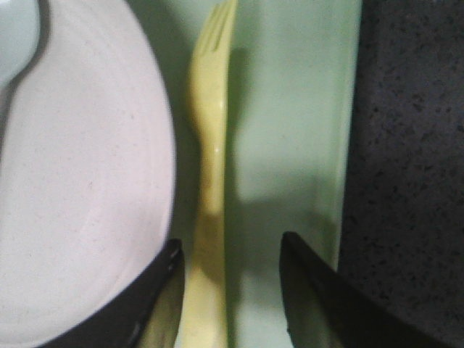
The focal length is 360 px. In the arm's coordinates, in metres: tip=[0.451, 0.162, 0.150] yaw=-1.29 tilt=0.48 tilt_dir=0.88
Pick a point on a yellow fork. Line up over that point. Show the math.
Yellow fork: at (204, 326)
Going straight down, the gripper lands at: (256, 247)
Offset right in the picture ~ -0.020 m
Offset up in the picture ~ -0.030 m
Picture right, in the arm's axes = (cos(yaw), sin(yaw)) = (cos(-1.29), sin(-1.29)) = (0.277, -0.961)
Picture up, in the arm's axes = (-sin(yaw), cos(yaw)) = (0.961, 0.277)
Move = offset right * picture right + offset up * picture up = -0.020 * (0.277, -0.961) + (-0.030) * (0.961, 0.277) = (-0.034, 0.011) m
New position = tip + move = (0.451, 0.162) + (-0.034, 0.011) = (0.417, 0.173) m
Distance to move = sqrt((-0.034)**2 + 0.011**2) = 0.036 m
Lined up to begin with (within 0.02 m)? 0.036 >= 0.02, so no
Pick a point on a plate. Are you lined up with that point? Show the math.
Plate: at (88, 163)
Going straight down, the gripper lands at: (256, 247)
Offset right in the picture ~ -0.071 m
Offset up in the picture ~ 0.035 m
Picture right, in the arm's axes = (cos(yaw), sin(yaw)) = (cos(-1.29), sin(-1.29)) = (0.277, -0.961)
Picture up, in the arm's axes = (-sin(yaw), cos(yaw)) = (0.961, 0.277)
Move = offset right * picture right + offset up * picture up = -0.071 * (0.277, -0.961) + 0.035 * (0.961, 0.277) = (0.014, 0.078) m
New position = tip + move = (0.451, 0.162) + (0.014, 0.078) = (0.465, 0.240) m
Distance to move = sqrt(0.014**2 + 0.078**2) = 0.079 m
Lined up (within 0.02 m)? 0.079 >= 0.02, so no
